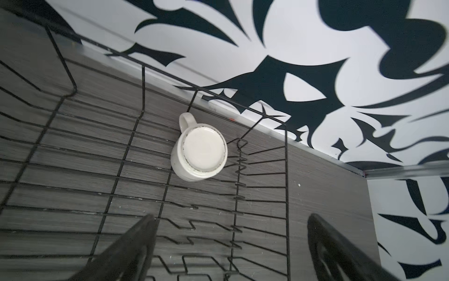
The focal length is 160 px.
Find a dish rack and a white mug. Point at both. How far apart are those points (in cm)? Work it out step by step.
Dish rack: at (225, 241), depth ≈ 32.4 cm
White mug: at (200, 149), depth ≈ 23.6 cm
Offset across the image ≈ 18.9 cm
Depth offset = 32.4 − 23.6 = 8.8 cm
Total distance = √(offset across the image² + depth offset²) = √(18.9² + 8.8²) = 20.8 cm
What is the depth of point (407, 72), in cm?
28.3
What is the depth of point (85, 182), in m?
0.24
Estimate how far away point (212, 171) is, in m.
0.24
